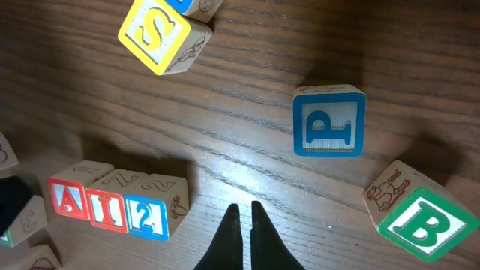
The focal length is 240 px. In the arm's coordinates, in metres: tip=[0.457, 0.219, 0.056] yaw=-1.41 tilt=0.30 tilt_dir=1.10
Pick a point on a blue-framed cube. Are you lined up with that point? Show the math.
Blue-framed cube: at (147, 222)
Going straight down, the gripper lands at: (262, 165)
Error right in the image ≈ -0.067 m
Error up in the image ≈ -0.035 m
Image right, in the arm's axes = (cos(yaw), sin(yaw)) = (cos(-1.41), sin(-1.41)) = (0.160, -0.987)
Image up, in the arm's axes = (-sin(yaw), cos(yaw)) = (0.987, 0.160)
Move = error right × image right + error up × image up = -0.067 × (0.160, -0.987) + (-0.035) × (0.987, 0.160) = (-0.045, 0.061) m
New position = tip + move = (0.457, 0.219) + (-0.045, 0.061) = (0.412, 0.280) m
Length of the move = √((-0.045)² + 0.061²) = 0.076 m
Lined up (within 0.02 m)? 0.076 ≥ 0.02, so no
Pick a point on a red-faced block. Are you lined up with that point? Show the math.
Red-faced block: at (106, 192)
Going straight down, the gripper lands at: (262, 165)
Error right in the image ≈ -0.095 m
Error up in the image ≈ -0.017 m
Image right, in the arm's axes = (cos(yaw), sin(yaw)) = (cos(-1.41), sin(-1.41)) = (0.160, -0.987)
Image up, in the arm's axes = (-sin(yaw), cos(yaw)) = (0.987, 0.160)
Move = error right × image right + error up × image up = -0.095 × (0.160, -0.987) + (-0.017) × (0.987, 0.160) = (-0.032, 0.091) m
New position = tip + move = (0.457, 0.219) + (-0.032, 0.091) = (0.425, 0.310) m
Length of the move = √((-0.032)² + 0.091²) = 0.096 m
Lined up (within 0.02 m)? 0.096 ≥ 0.02, so no
